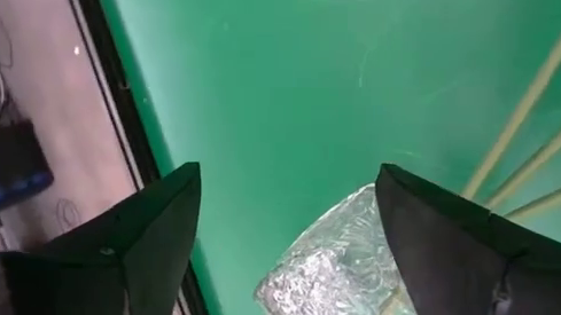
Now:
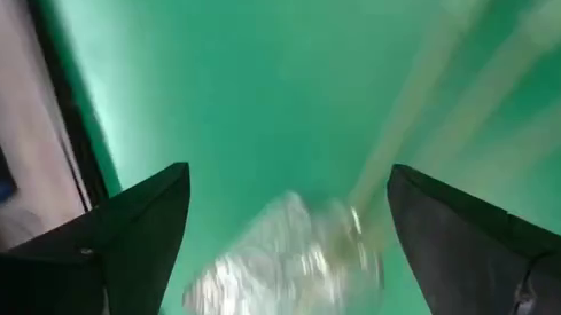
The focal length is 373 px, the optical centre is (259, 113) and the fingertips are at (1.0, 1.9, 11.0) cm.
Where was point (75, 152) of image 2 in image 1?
[128, 137]
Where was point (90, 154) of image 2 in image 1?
[143, 138]
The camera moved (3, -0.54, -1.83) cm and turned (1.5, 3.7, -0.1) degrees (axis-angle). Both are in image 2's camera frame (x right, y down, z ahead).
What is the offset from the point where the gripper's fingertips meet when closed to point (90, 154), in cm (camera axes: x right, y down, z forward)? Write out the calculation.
Same point in image 1: (143, 138)
Lens distortion: small
With the camera's turn undone = (143, 138) rotated by (-1.5, -3.7, 0.1) degrees = (116, 148)
Shift in x = 116 − 90 = 26 px
Pixels from centre = 116 − 259 = -143 px
Depth = (focal length × move right − pixels from centre × move ahead) ÷ shift = (373 × 3 − (-143) × (-1.83)) ÷ 26 = (1119 − 261.69) ÷ 26 = 857.31 ÷ 26 = 33.0 cm
Right of the camera ≈ -15.1 cm
Down from the camera ≈ 3.6 cm
Offset = (right, down, depth) − fingertips = (-15.1, 3.6, 33.0) − (1.0, 1.9, 11.0) = (-16.1, 1.7, 22.0) cm
Between the fingers? no
